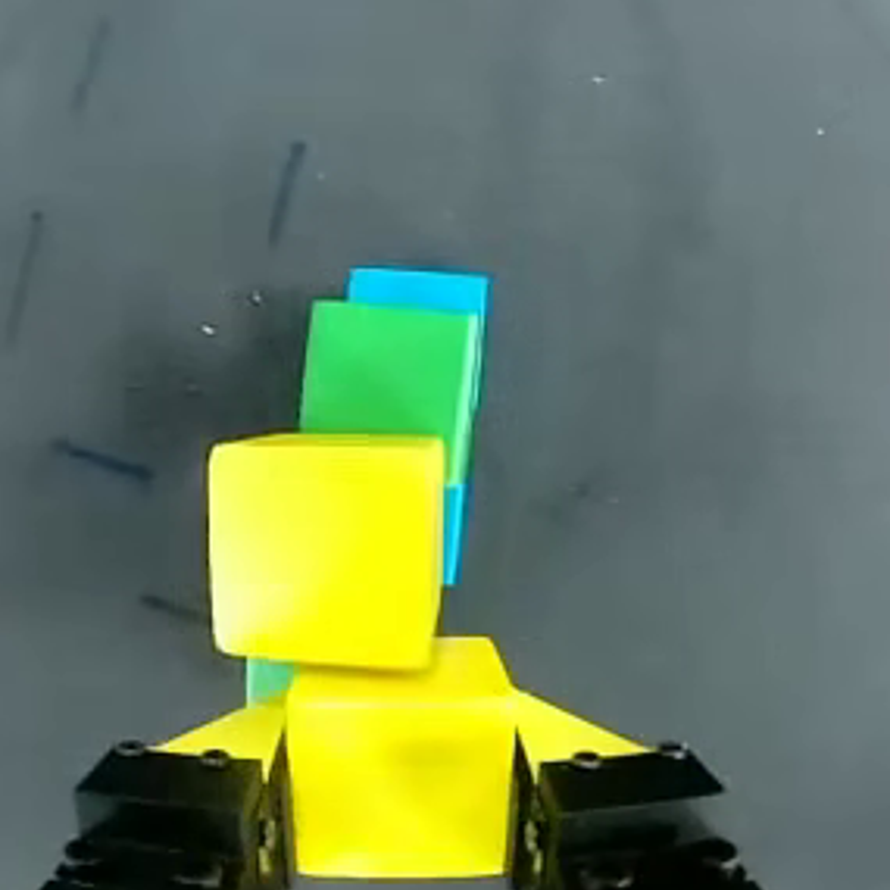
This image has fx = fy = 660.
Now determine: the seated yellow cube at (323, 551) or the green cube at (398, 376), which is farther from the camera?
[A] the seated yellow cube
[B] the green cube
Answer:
B
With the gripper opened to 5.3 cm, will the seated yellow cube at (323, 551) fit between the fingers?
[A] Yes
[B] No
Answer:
A
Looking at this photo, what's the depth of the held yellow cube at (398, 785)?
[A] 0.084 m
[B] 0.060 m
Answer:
A
